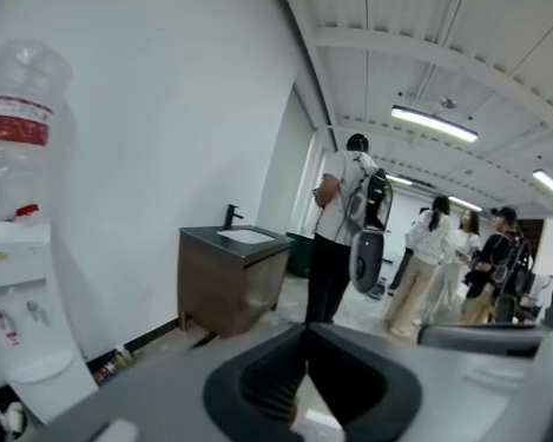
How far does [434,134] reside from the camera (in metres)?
2.150

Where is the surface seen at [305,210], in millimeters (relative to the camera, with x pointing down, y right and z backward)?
(-208, 562, -3382)

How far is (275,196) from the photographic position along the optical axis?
92.64 inches

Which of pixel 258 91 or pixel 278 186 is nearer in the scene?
pixel 258 91

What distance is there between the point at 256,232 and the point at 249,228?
13.7 cm

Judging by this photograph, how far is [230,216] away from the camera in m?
1.311

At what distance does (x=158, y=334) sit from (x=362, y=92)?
11.052 feet

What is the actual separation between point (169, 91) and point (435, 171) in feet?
15.915

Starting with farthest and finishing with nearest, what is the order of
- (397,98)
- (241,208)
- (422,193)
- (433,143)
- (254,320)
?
(422,193) > (433,143) > (397,98) > (241,208) > (254,320)

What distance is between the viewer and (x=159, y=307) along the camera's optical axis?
3.079 ft

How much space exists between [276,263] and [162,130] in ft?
3.466

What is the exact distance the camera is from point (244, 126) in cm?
123.4

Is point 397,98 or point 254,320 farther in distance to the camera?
point 397,98

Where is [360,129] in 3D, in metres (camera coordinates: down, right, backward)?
(-1.669, 1.433, -2.786)

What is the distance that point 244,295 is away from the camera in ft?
3.045

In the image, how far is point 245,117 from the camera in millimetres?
1209

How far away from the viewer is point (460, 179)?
2843mm

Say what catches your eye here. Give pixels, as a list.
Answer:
- dispenser (21, 312)
